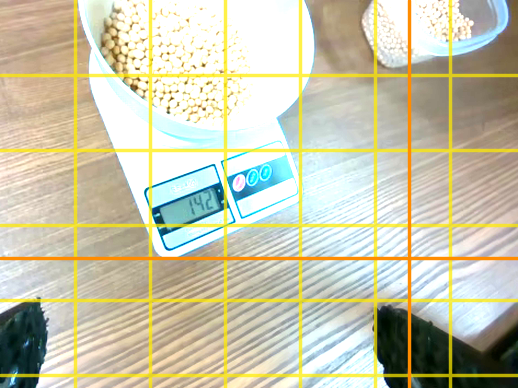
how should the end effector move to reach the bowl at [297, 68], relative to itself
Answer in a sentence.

Relative to the jaws and in their own frame, the bowl at [297, 68] is 6.0cm to the right, 4.2cm up and 21.7cm forward.

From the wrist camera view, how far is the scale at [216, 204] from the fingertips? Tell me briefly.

The scale at [216, 204] sits 21.7cm from the gripper's fingertips.

